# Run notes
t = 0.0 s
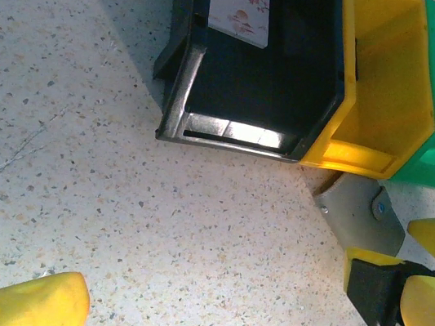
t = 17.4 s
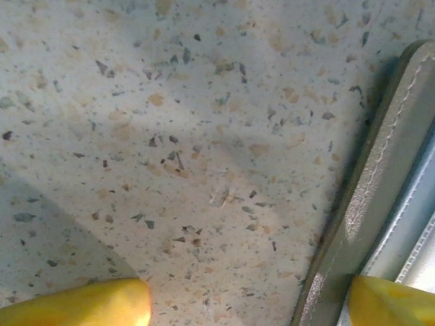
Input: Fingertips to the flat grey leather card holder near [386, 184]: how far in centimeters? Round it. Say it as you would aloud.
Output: five centimetres
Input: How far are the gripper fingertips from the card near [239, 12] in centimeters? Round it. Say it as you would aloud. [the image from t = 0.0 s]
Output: twenty-six centimetres
